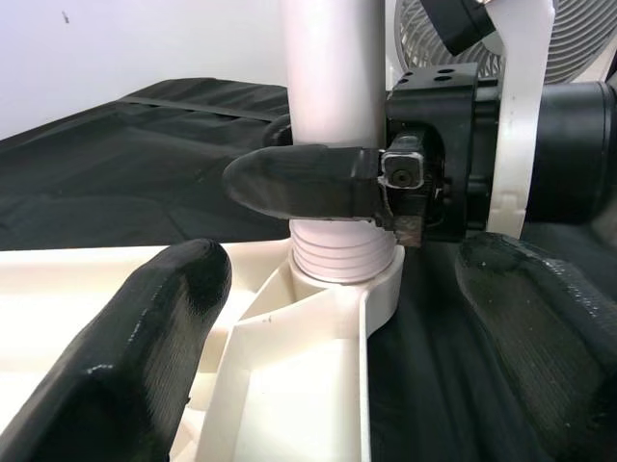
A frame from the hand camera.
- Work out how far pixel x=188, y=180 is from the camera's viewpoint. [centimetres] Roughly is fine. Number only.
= 35
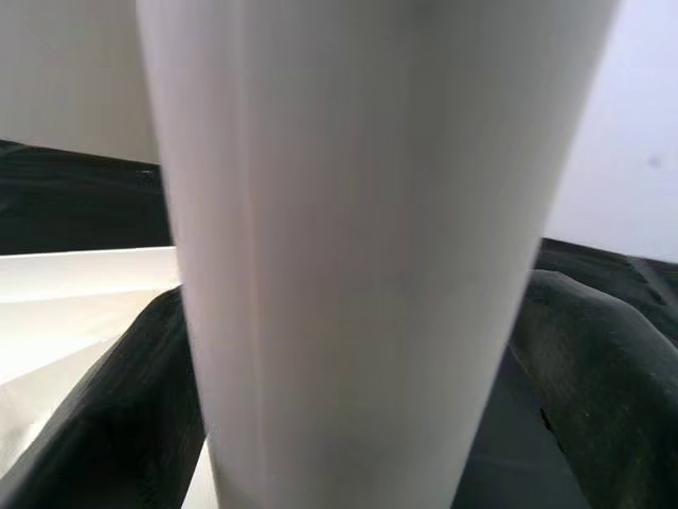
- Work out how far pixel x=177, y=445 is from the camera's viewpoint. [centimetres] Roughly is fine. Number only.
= 6
